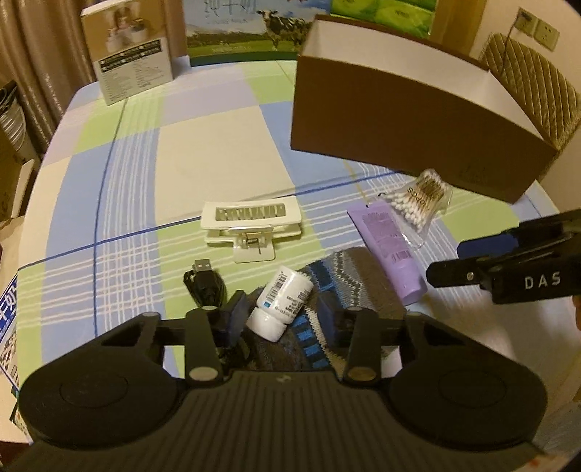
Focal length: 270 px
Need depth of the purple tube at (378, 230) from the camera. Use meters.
Around 0.238 meters.
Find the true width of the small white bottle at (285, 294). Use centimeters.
About 2.6 centimeters across.
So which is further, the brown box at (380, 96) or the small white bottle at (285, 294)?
It would be the brown box.
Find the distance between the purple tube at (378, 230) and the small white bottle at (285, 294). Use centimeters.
11.9 centimeters or so.
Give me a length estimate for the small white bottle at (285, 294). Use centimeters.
around 4.8 centimeters
